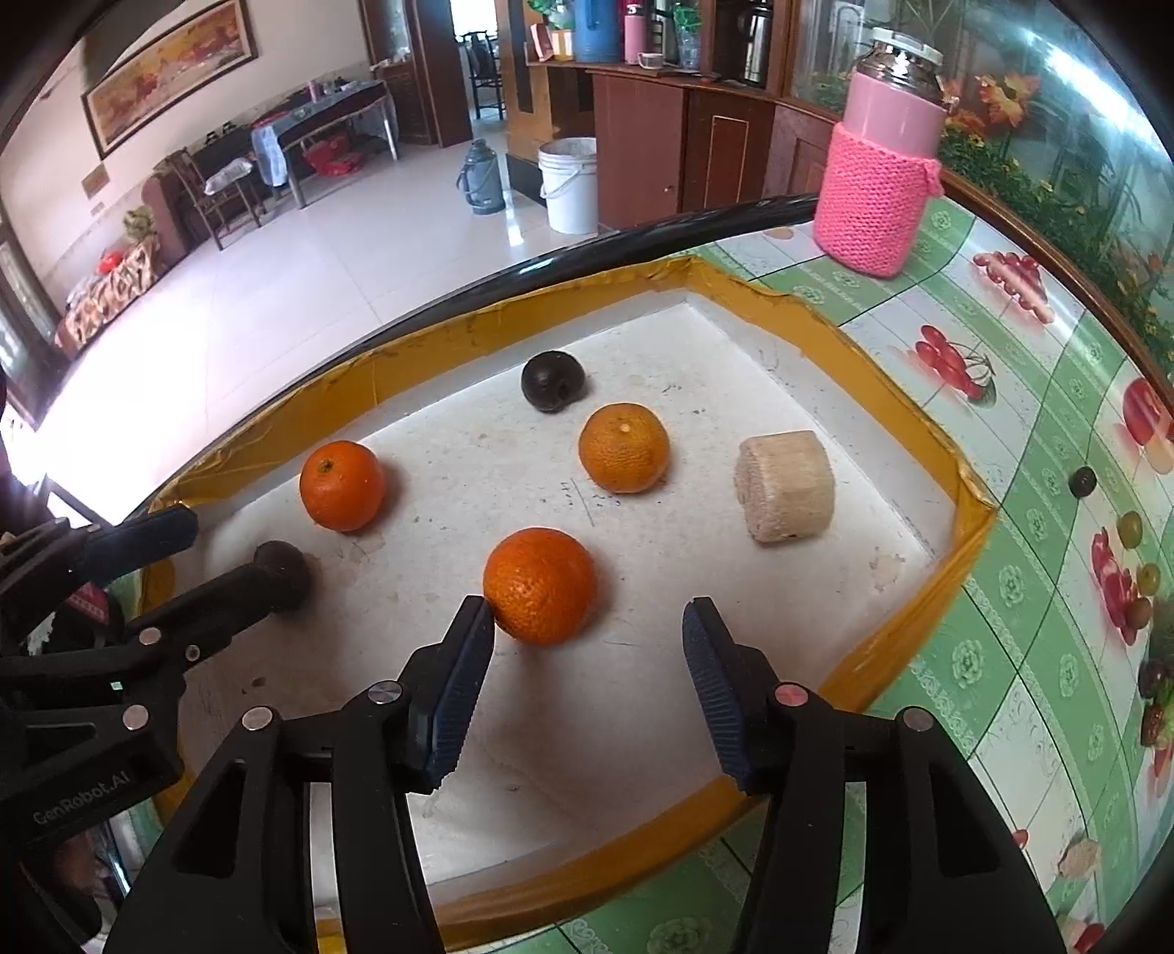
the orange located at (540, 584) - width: 3.2 cm.
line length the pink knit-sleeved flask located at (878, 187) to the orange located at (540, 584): 29.6 cm.
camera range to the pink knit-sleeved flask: 18.7 cm.
